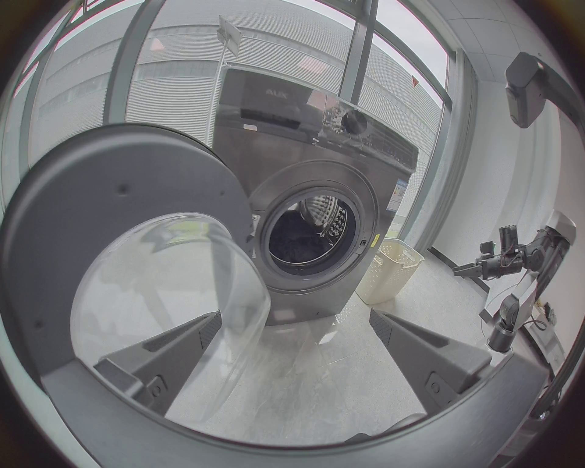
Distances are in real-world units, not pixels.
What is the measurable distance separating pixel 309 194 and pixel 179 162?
29.6 centimetres

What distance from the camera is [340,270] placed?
568 mm

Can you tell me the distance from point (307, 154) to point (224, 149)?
17.5cm

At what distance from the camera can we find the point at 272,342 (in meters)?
0.579

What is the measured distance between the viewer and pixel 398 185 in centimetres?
43.6

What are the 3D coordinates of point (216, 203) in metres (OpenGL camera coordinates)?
(-0.099, 0.039, -0.195)

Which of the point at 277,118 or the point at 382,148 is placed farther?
the point at 382,148

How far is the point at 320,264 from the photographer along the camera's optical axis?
578 mm

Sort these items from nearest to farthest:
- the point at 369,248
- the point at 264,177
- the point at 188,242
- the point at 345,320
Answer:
the point at 188,242
the point at 264,177
the point at 369,248
the point at 345,320

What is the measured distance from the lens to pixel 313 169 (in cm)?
34.8

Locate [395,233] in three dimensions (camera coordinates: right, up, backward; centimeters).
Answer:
(137.9, 0.2, -186.3)

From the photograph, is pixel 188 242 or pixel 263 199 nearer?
pixel 188 242

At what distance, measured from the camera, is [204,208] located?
17.6 cm

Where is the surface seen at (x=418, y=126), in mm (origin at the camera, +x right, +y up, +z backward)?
(1318, 1104, -1153)

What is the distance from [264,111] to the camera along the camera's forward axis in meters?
0.248

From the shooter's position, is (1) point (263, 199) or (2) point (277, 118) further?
(1) point (263, 199)

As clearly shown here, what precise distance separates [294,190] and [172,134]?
0.280 metres

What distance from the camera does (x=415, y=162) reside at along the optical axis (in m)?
0.402

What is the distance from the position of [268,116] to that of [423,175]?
2150 mm

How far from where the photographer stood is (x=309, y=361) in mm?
532

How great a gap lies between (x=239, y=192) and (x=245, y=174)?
0.097m

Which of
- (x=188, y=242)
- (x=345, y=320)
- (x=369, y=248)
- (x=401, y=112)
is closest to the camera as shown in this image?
(x=188, y=242)

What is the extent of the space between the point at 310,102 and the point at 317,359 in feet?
2.757
